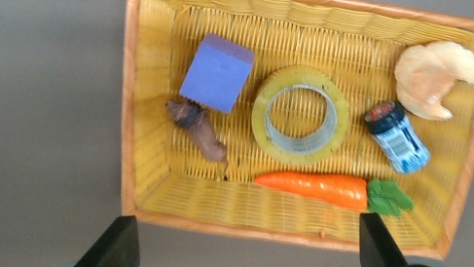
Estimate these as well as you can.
[request] Which way do we move the yellow basket near (351, 39) to line it up with the gripper, right or left in the photo?
A) right
B) left
[reply] B) left
[request] To widen the gripper's gap from the tape, is a move to the left or to the right needed?
A) left
B) right
[reply] A) left
[request] To put the tape at the yellow basket near (351, 39), which way in the frame must it move? Choose up or down.
A) down
B) up
[reply] B) up
